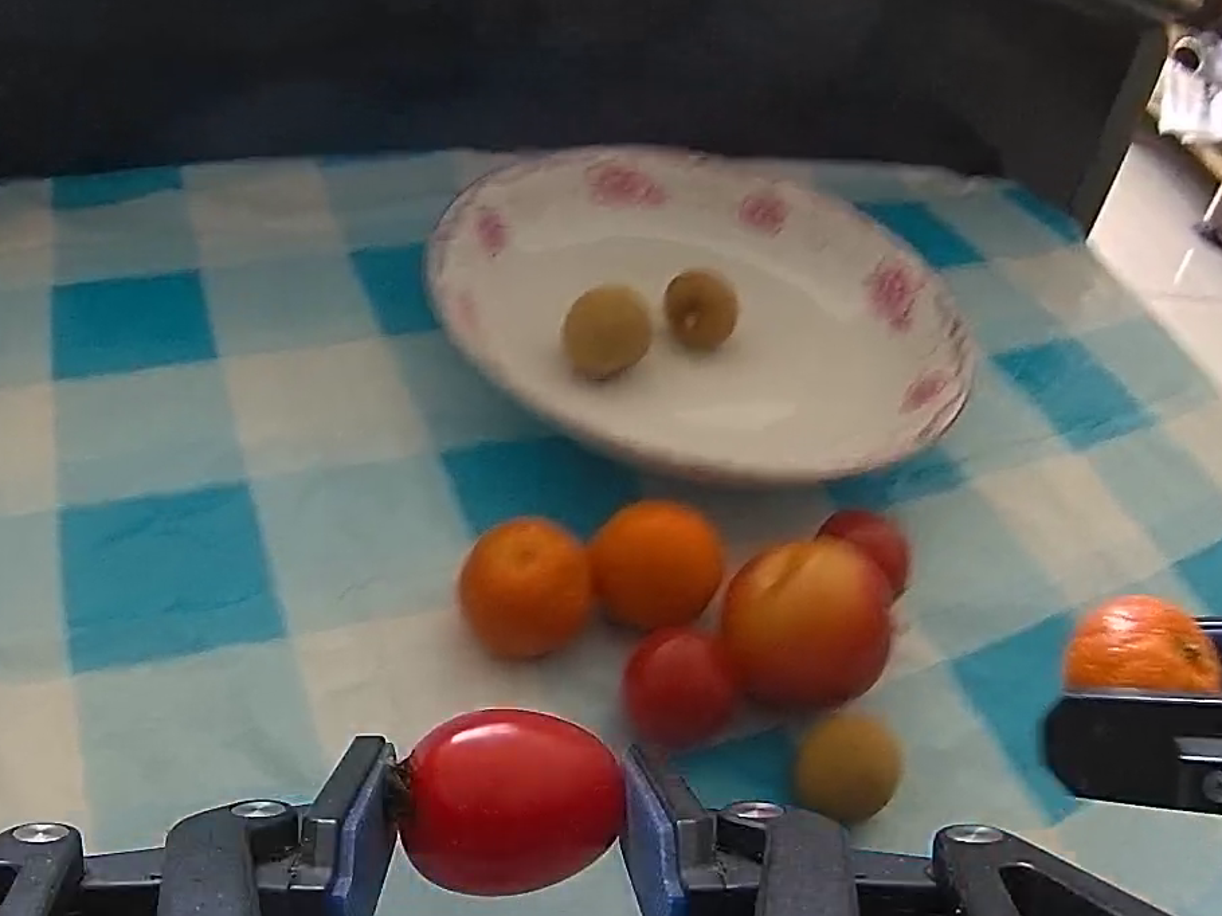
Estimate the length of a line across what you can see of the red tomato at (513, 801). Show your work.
Physical size ≈ 2.7 cm
Edges: (513, 709), (513, 895)
Size in the image = 895 - 709 = 186 px
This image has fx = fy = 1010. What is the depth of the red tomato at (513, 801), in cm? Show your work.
Depth = focal length * physical size / size in the image = 1010 * 2.7 / 186 = 14.7 cm
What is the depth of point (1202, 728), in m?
0.129
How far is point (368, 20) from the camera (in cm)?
35.5
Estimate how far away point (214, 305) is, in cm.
32.7
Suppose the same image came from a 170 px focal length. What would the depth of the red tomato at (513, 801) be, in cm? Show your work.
Depth = focal length * physical size / size in the image = 170 * 2.7 / 186 = 2.5 cm
